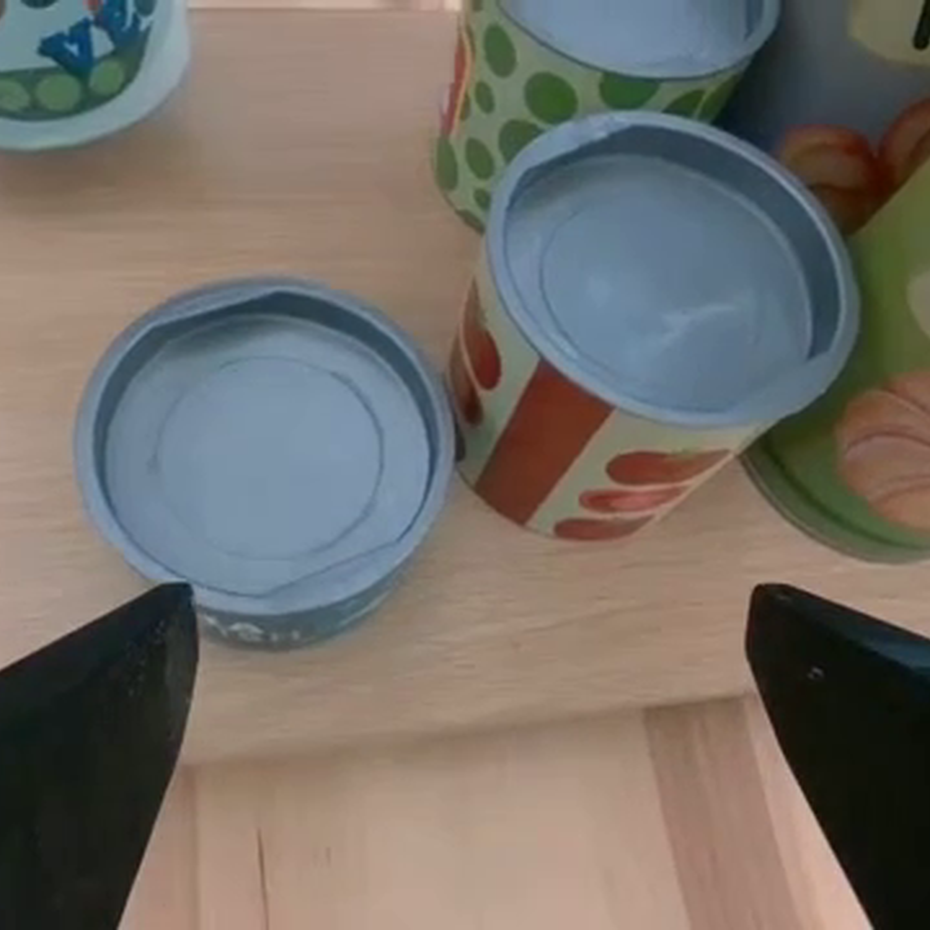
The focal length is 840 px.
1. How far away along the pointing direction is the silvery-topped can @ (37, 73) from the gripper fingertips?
8.6 cm or so.
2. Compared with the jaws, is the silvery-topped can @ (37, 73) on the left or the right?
Left, that's it.
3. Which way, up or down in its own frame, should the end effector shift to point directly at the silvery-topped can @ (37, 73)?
You'd move up.
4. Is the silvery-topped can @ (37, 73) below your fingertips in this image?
No.
